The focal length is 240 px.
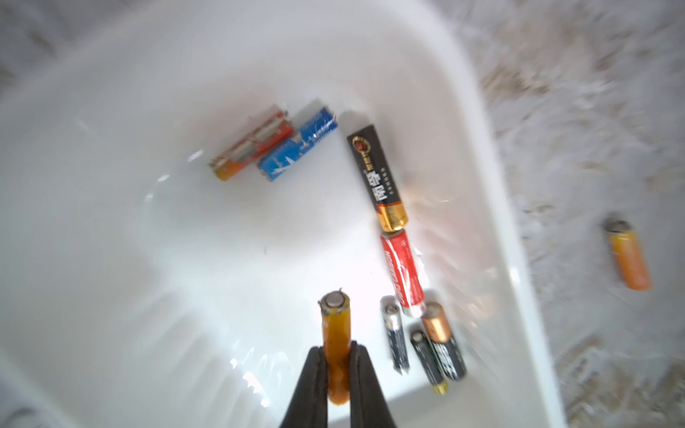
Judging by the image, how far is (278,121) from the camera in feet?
0.367

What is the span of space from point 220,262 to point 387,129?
0.374 ft

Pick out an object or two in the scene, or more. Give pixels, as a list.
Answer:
- storage box (496,208)

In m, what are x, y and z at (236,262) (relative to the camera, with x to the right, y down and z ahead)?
(-0.058, 0.021, 0.137)

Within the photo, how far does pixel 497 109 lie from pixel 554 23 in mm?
41

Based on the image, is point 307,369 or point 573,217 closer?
point 307,369

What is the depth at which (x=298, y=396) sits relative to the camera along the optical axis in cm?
6.9

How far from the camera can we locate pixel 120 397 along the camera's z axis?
0.321 feet

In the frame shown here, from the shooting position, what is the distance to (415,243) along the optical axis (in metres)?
0.138

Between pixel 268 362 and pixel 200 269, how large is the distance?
0.232 ft

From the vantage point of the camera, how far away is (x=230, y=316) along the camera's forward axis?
0.146 meters

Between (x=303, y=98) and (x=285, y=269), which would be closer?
(x=303, y=98)

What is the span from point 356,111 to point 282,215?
0.207 feet

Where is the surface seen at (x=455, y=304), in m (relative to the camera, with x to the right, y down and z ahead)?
(0.073, 0.048, 0.151)

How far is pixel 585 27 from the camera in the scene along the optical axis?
0.374 ft

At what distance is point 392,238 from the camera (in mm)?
127

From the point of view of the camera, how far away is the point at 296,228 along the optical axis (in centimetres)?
13.3

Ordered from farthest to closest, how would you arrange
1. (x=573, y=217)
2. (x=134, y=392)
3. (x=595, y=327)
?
(x=595, y=327) > (x=573, y=217) > (x=134, y=392)
